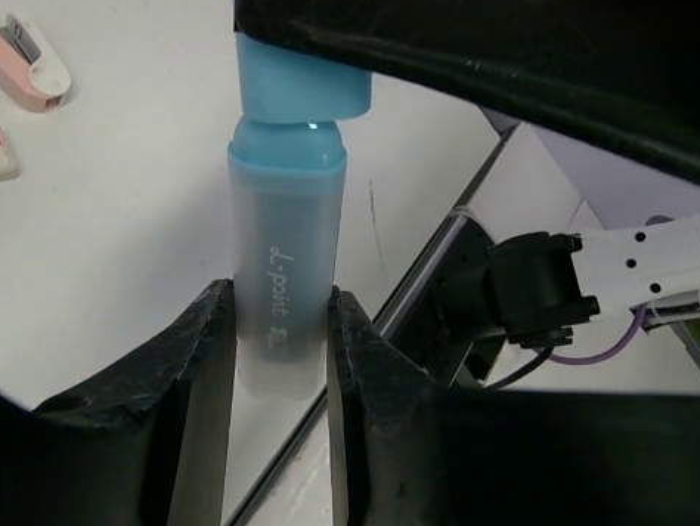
**Is the spot at 79,308 nearer the camera than the spot at 279,464, or is it the reverse?**
spot at 79,308

**Is the spot at 293,56 nearer the camera than the spot at 55,53, or is it the reverse?**
spot at 293,56

**Is the spot at 361,207 nearer the camera than the spot at 130,8, or is it the reverse?**
spot at 130,8

**depth from camera for the spot at 157,207
I need it in centimetres.**
40.7

**Kindly provide the distance between the spot at 157,207 and the spot at 130,8. I need it in centimetres.**
16.3

